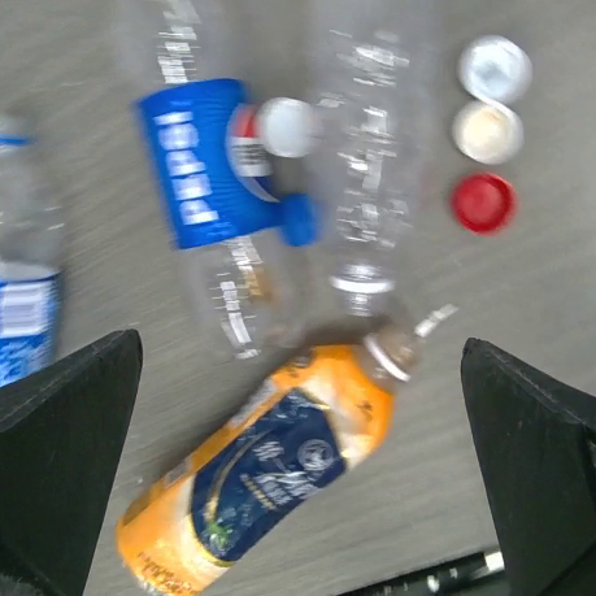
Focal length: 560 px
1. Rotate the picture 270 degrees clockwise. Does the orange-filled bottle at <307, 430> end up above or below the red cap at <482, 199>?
below
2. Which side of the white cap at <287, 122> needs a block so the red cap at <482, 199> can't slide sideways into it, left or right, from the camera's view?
right
